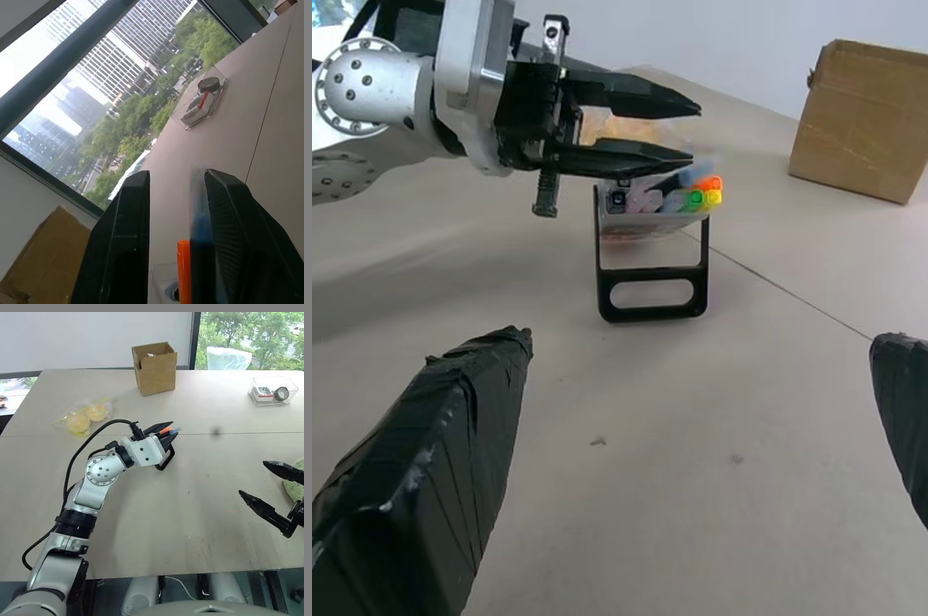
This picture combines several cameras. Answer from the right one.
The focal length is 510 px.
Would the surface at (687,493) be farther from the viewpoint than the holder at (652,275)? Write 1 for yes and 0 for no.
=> 0
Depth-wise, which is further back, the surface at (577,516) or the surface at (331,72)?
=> The surface at (331,72)
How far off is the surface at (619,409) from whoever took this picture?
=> 27.9 cm
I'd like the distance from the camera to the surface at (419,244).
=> 40.0 cm
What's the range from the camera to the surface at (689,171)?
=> 29.9 cm
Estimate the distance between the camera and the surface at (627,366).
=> 30.6 cm
